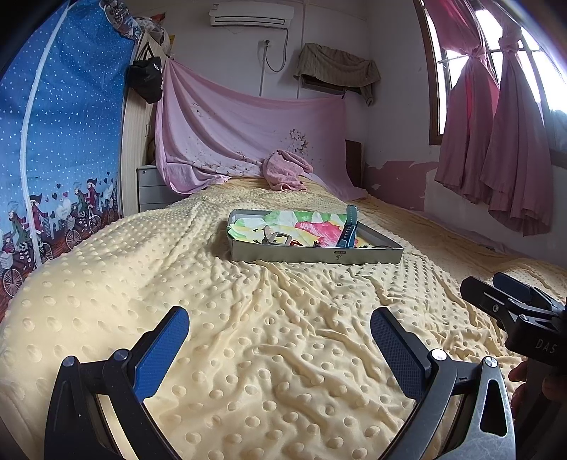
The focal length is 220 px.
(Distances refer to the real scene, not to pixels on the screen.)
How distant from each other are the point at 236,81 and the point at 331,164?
1.164 m

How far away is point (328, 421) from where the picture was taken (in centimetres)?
12.3

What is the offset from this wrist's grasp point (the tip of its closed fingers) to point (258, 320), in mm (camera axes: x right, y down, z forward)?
(-23, 47, 101)

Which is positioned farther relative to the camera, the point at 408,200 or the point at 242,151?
the point at 242,151

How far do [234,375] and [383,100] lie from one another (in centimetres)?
215.2

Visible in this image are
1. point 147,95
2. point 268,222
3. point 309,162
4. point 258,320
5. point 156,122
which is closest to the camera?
point 258,320

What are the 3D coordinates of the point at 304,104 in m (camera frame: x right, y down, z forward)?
(0.219, -1.289, 1.674)

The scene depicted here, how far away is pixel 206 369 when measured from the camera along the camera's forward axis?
0.158m

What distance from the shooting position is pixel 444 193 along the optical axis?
1025mm

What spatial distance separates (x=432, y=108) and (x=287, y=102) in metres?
1.223

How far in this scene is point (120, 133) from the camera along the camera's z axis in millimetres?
866

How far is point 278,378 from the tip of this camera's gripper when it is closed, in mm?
84

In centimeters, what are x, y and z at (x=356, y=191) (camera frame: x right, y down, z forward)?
(60.9, -43.6, 162.8)

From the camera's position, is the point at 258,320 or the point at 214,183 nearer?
the point at 258,320

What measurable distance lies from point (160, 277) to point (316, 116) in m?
1.976

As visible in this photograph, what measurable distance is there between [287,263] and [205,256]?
133mm

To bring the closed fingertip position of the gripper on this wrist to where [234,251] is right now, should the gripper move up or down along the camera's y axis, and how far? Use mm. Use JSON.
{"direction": "up", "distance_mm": 27}

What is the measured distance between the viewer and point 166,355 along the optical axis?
0.253ft

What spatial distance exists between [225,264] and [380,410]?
0.909 feet

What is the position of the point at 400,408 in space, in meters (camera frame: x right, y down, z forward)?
(0.104, 0.139, 0.127)

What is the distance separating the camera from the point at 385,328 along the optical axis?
0.090m

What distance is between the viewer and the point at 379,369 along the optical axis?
0.548ft

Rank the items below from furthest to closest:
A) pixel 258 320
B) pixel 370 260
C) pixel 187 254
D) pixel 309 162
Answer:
1. pixel 309 162
2. pixel 370 260
3. pixel 187 254
4. pixel 258 320

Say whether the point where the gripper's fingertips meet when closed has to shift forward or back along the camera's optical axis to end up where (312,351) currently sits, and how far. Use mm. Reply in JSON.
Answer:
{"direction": "forward", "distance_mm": 61}

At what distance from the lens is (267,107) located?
162.5 cm

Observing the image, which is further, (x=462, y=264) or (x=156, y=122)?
(x=156, y=122)

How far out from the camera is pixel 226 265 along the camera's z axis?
32.2cm
